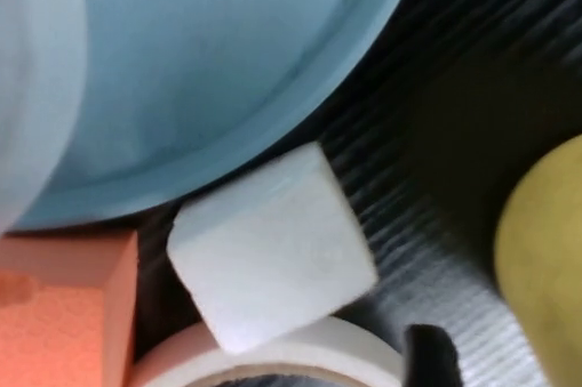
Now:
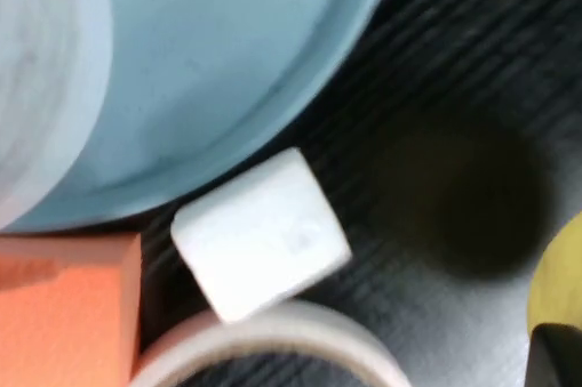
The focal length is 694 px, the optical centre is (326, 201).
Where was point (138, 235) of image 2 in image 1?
[135, 235]
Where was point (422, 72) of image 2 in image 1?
[477, 55]
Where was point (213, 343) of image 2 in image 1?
[213, 368]
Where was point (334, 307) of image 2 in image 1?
[355, 322]
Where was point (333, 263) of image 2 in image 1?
[357, 293]
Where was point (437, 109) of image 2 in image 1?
[491, 100]
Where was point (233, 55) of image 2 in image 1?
[250, 28]
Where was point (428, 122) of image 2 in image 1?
[479, 116]
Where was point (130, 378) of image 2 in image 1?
out of view
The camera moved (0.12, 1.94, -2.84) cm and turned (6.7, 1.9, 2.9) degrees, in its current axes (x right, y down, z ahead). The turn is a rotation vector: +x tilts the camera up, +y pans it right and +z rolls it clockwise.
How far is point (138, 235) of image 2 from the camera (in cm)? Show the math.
Match in image 1: (135, 235)
Lens distortion: small
Without the rotation = (135, 235) rotated by (-6.7, -1.9, -2.9) degrees = (111, 328)
Disparity in y = 328 − 235 = 93 px
Pixels from centre = 328 − 201 = 127 px
Depth = (focal length × move down − pixels from centre × move ahead) / disparity = (694 × 1.94 − 127 × (-2.84)) / 93 = (1346.36 − (-360.68)) / 93 = 1707.04 / 93 = 18.4 cm
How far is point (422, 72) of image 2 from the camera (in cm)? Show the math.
Match in image 1: (477, 55)
Lens distortion: small
Without the rotation = (477, 55) rotated by (-6.7, -1.9, -2.9) degrees = (445, 132)
Disparity in y = 132 − 72 = 60 px
Pixels from centre = 132 − 201 = -69 px
Depth = (focal length × move down − pixels from centre × move ahead) / disparity = (694 × 1.94 − (-69) × (-2.84)) / 60 = (1346.36 − 195.96) / 60 = 1150.4 / 60 = 19.2 cm
